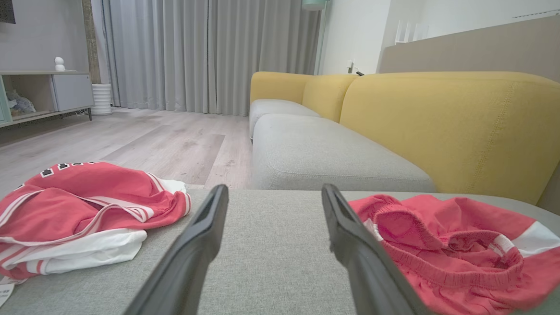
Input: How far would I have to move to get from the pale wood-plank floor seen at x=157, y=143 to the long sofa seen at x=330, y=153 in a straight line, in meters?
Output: roughly 1.611 m
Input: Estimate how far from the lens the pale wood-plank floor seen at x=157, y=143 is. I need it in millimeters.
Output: Close to 1898 mm.
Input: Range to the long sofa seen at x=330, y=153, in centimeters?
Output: The long sofa seen at x=330, y=153 sits about 79.5 cm away.
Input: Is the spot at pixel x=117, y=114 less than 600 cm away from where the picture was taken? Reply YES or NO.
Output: YES.
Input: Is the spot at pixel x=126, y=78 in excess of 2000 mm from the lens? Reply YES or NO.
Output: YES.
